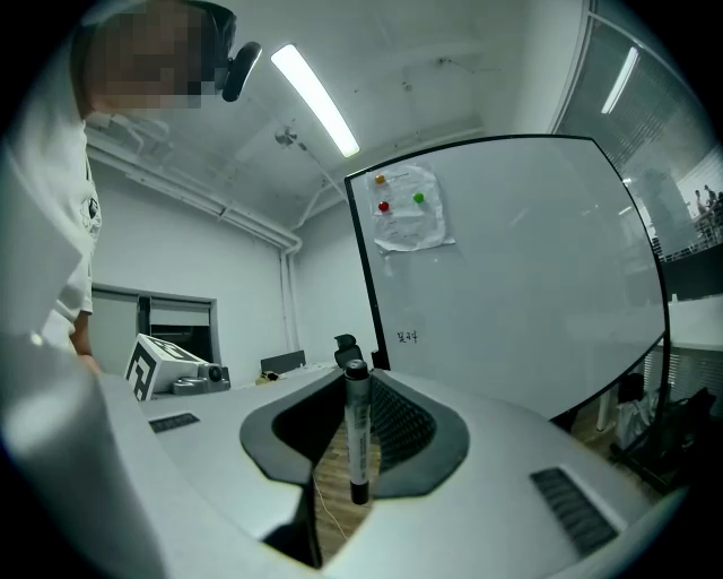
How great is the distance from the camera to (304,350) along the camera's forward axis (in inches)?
103.33

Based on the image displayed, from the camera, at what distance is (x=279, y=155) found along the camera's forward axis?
187.1cm

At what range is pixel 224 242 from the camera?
1898 millimetres

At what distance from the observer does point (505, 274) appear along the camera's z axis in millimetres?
350

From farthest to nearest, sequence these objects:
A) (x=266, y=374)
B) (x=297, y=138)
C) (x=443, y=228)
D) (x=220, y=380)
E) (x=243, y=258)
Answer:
(x=243, y=258)
(x=266, y=374)
(x=297, y=138)
(x=443, y=228)
(x=220, y=380)

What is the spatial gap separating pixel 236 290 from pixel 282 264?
100.4 centimetres

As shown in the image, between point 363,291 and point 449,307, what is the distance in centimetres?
205.0

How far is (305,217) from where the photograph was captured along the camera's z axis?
8.590 feet

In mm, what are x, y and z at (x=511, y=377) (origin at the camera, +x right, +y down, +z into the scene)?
(368, 223, 309)

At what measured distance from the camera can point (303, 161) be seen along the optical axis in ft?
6.798

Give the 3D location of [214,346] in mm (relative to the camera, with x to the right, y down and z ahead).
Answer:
(-1717, 704, 1569)

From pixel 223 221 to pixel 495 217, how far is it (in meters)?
2.841

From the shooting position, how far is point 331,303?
2.581 metres

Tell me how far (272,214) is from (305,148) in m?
1.706

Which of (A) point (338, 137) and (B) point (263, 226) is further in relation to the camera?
(B) point (263, 226)

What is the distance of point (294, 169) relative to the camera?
7.054 ft

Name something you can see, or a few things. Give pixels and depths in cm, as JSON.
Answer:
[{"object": "marker", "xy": [357, 435], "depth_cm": 10.3}, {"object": "whiteboard", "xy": [519, 283], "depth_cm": 33.5}]
